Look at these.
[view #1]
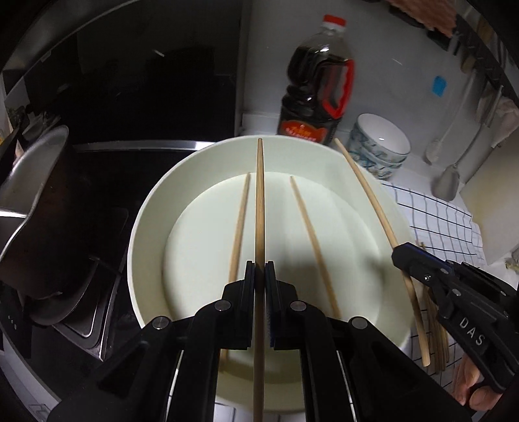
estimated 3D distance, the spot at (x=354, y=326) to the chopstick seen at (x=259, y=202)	11.3 centimeters
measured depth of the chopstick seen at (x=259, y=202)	15.5 centimeters
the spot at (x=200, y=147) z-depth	33.6 centimeters
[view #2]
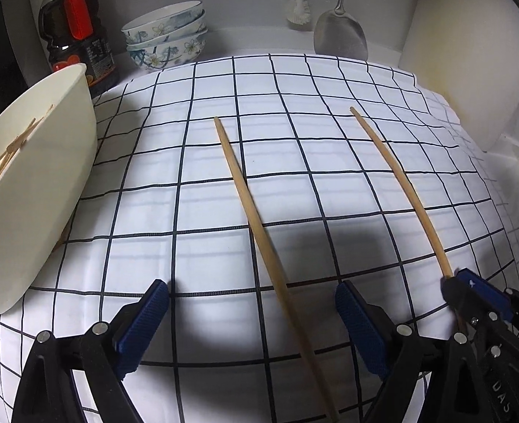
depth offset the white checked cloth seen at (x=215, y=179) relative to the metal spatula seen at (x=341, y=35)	-8.7 centimeters
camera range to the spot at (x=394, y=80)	25.4 centimeters
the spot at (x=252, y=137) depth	18.1 centimeters
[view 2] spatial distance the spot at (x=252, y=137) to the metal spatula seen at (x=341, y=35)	24.1 centimeters
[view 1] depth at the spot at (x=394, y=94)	27.5 centimeters
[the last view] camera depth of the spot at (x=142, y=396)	7.7 centimeters
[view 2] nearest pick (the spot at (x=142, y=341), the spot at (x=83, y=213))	The spot at (x=142, y=341)
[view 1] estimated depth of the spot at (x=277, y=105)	34.9 centimeters
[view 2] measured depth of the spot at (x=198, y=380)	8.7 centimeters
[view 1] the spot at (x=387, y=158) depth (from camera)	27.1 centimeters
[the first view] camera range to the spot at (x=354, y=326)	6.3 centimeters
